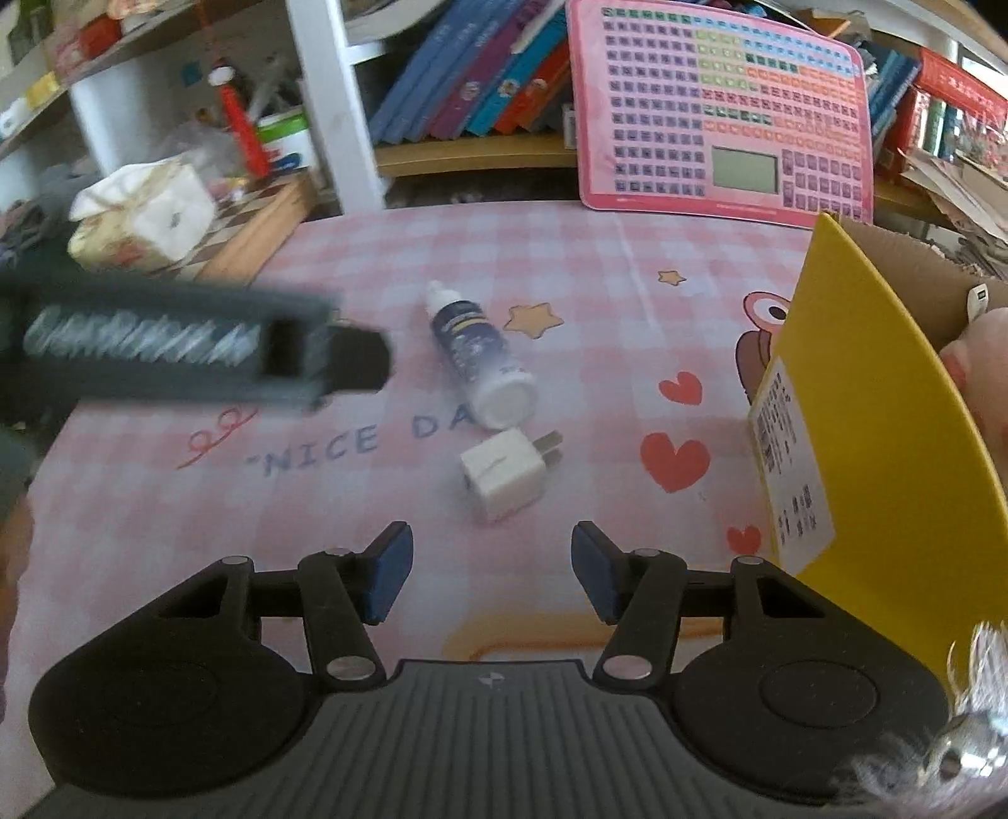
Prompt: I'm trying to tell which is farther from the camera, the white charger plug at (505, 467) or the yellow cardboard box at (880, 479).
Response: white charger plug

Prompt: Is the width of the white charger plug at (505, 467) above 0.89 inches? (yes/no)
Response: Yes

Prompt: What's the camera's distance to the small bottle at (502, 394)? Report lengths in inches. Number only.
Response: 8

